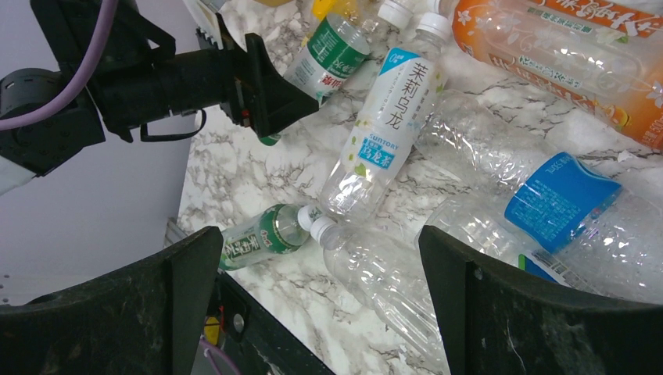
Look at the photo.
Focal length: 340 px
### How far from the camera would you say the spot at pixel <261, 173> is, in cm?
Approx. 54.9 cm.

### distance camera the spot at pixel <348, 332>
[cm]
Approx. 40.1 cm.

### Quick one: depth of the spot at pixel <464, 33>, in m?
Approx. 0.263 m.

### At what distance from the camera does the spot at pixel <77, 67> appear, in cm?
Approx. 26.7 cm.

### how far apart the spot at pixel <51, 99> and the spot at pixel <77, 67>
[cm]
Approx. 3.2 cm.

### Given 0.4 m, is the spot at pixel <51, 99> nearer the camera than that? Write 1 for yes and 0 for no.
1

